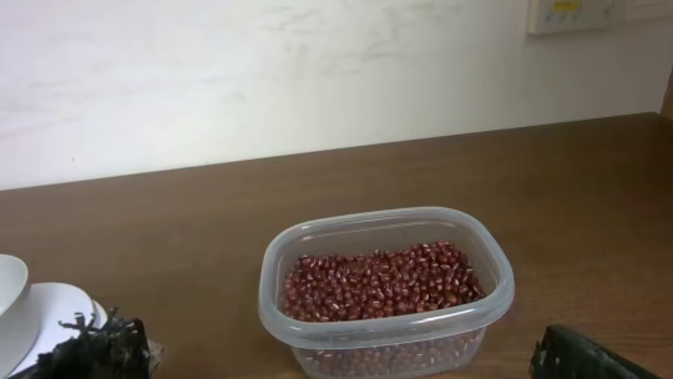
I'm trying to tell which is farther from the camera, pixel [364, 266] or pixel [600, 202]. pixel [600, 202]
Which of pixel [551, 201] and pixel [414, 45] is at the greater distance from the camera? pixel [414, 45]
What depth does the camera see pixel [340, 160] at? 596 mm
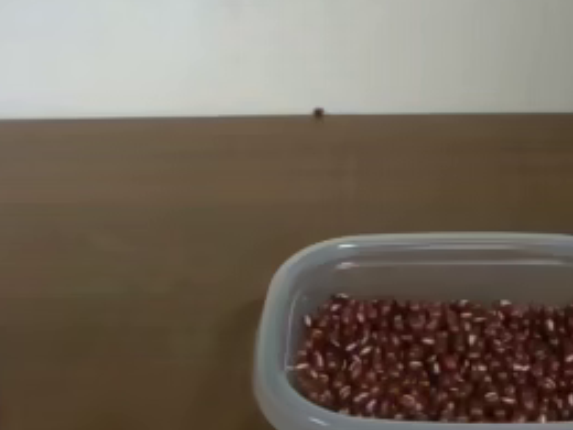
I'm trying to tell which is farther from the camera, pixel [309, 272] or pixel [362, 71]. pixel [362, 71]
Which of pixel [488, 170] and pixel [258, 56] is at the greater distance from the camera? pixel [258, 56]
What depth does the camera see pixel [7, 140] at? 613 mm
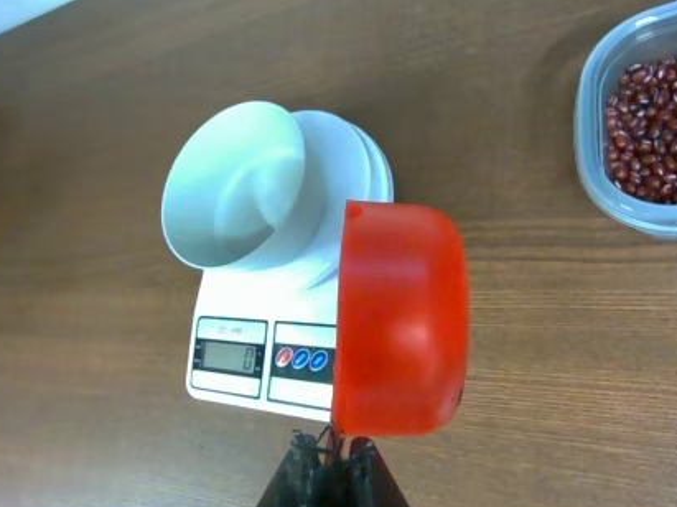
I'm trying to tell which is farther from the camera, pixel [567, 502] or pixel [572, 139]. pixel [572, 139]
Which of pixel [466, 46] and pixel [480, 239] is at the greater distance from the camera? pixel [466, 46]
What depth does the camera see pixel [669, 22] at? 263 mm
